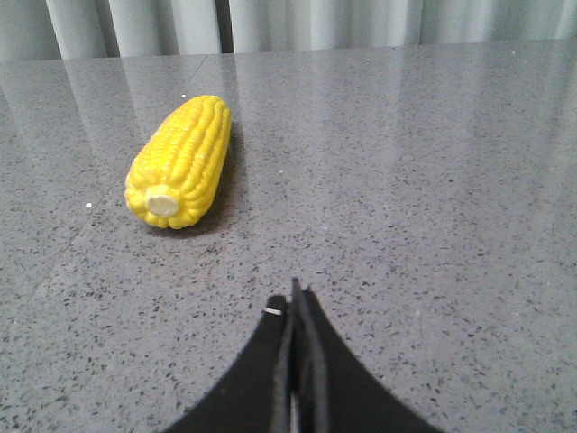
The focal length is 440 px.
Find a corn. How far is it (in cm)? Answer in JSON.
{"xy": [171, 184], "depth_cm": 24.2}
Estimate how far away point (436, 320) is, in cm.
19.6
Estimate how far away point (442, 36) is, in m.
0.667
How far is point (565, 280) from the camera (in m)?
0.215
